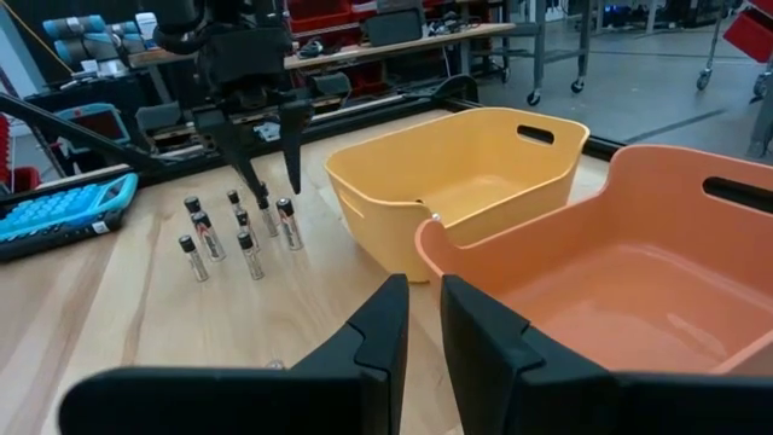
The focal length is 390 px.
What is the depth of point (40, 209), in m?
0.49
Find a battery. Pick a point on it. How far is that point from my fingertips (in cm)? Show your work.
Where the fingertips would meet: at (426, 285), depth ≈ 10.9 cm
Battery: at (205, 230), depth ≈ 35.8 cm
Forward = object depth − fingertip depth = 35.8 − 10.9 = 24.9 cm
Right of the fingertips ≈ -17.8 cm
Down from the fingertips ≈ -0.8 cm
Distance = √(forward² + right² + down²) = √(24.9² + (-17.8)² + (-0.8)²) = 30.6 cm
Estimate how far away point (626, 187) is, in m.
0.28
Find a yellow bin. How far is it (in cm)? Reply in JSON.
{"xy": [474, 169], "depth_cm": 42.8}
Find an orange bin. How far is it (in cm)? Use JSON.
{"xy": [634, 273], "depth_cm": 27.1}
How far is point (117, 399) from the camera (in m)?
0.04
